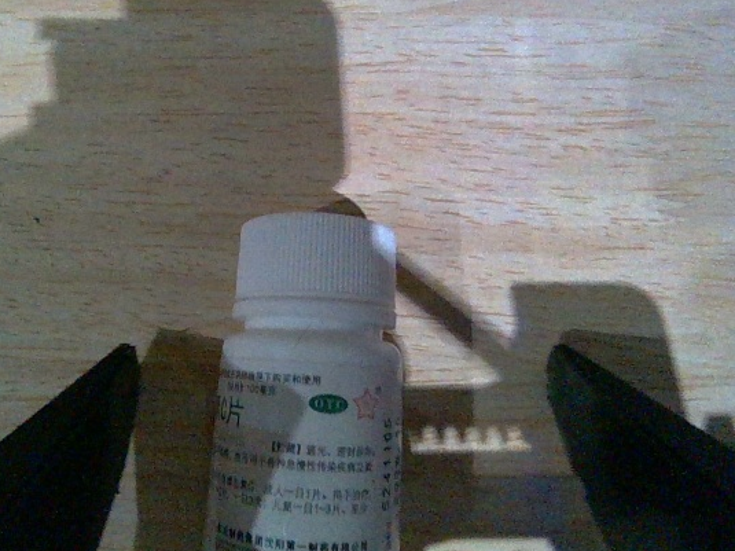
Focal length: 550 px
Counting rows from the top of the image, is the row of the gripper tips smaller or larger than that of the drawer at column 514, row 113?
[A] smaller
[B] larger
B
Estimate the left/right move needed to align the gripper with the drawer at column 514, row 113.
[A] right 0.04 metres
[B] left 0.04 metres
A
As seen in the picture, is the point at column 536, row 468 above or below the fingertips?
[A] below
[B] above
A
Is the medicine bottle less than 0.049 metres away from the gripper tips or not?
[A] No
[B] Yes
B
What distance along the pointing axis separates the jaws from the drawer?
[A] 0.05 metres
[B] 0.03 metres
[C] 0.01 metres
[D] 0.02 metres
B
